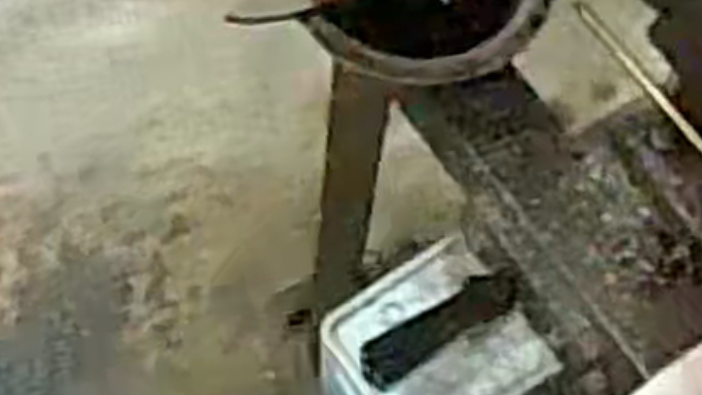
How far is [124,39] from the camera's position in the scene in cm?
148.0

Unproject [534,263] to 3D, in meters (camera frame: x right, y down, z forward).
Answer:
(0.091, 0.033, 0.656)

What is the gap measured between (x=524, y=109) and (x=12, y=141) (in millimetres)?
905

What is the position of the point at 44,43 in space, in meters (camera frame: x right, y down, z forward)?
(-0.356, -0.180, 1.503)

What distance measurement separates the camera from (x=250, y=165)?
1480 millimetres

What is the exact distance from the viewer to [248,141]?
1482mm

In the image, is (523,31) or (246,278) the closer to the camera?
(523,31)

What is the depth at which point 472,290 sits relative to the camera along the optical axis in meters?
0.66

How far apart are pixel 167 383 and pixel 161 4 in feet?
1.56

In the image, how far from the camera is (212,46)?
146.8 cm

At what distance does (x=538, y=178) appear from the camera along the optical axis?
0.66 m

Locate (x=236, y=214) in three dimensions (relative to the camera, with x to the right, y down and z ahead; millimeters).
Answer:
(-130, 19, 1475)

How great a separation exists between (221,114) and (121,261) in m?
0.21

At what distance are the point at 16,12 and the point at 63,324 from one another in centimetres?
42.2

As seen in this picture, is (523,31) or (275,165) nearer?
(523,31)

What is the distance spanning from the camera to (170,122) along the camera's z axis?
56.91 inches

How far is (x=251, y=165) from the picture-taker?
148.1 centimetres

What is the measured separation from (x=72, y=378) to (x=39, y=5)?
0.48 meters

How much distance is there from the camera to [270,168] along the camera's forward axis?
1.49 m

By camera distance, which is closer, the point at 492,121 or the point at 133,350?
the point at 492,121

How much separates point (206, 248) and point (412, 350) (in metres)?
0.77
